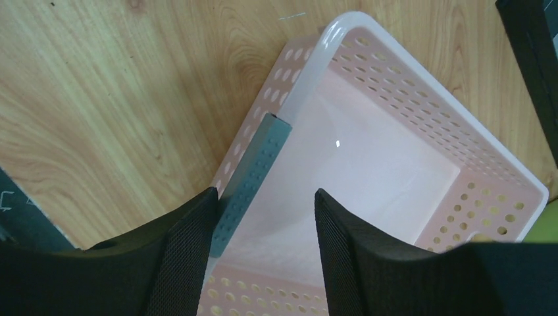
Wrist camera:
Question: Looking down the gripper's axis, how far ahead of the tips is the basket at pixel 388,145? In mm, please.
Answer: About 110 mm, forward only.

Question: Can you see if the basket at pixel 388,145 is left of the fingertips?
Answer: No

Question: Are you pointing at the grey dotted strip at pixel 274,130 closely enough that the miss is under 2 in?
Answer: Yes

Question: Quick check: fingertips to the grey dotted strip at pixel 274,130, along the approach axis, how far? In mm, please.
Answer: Approximately 16 mm.

